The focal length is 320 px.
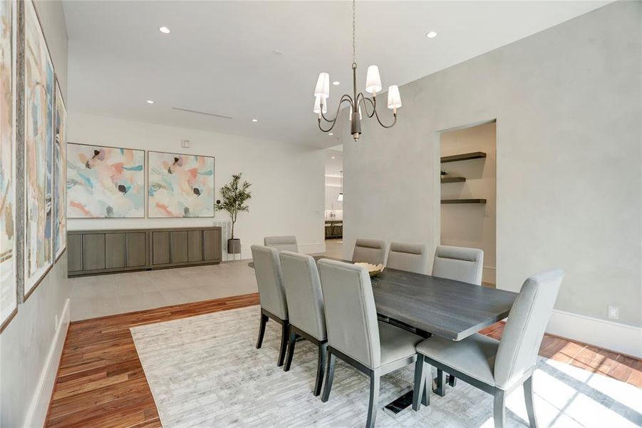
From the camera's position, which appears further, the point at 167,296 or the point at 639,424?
the point at 167,296

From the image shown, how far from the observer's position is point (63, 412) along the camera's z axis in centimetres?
204

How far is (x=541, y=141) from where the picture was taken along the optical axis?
3436mm

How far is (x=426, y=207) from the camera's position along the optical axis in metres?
4.57

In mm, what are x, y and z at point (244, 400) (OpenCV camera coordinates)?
(-517, 1251, 2174)

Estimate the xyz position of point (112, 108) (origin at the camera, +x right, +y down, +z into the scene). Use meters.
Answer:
(-3.71, -1.87, 5.75)

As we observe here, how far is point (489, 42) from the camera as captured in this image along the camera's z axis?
3531 mm

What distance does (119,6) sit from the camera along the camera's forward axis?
2.87 metres

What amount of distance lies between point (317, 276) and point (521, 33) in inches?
132

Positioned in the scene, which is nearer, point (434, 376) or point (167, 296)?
point (434, 376)

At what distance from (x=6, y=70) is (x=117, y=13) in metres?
2.42

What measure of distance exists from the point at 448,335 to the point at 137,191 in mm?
6774

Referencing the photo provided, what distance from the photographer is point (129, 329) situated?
3.44 meters

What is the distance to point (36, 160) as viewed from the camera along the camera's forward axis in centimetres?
166

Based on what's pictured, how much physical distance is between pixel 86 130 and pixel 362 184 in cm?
530

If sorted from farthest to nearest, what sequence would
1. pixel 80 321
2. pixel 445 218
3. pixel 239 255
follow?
pixel 239 255, pixel 445 218, pixel 80 321

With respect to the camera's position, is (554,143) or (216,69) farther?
(216,69)

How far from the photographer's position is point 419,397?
6.54 feet

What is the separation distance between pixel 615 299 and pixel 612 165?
1.23 metres

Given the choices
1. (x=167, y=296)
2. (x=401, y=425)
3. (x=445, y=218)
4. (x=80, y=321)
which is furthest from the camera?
(x=445, y=218)

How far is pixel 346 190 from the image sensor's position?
5.84 metres

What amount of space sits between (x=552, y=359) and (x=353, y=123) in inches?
104

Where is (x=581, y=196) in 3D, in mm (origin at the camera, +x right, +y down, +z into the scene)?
(2543, -170, 3156)
